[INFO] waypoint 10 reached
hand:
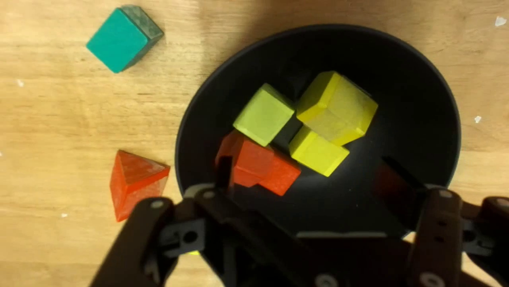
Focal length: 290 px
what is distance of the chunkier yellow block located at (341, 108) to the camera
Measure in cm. approximately 18.6 cm
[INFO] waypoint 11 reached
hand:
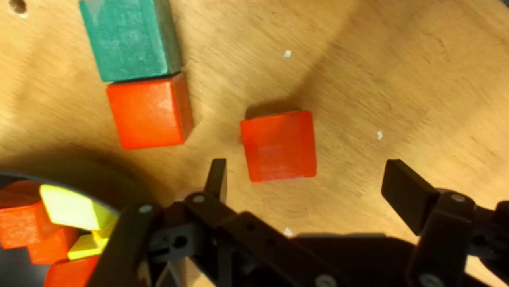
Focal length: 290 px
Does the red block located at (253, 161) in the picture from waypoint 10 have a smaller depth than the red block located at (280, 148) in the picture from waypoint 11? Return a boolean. false
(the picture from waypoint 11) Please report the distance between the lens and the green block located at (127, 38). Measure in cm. approximately 14.6 cm
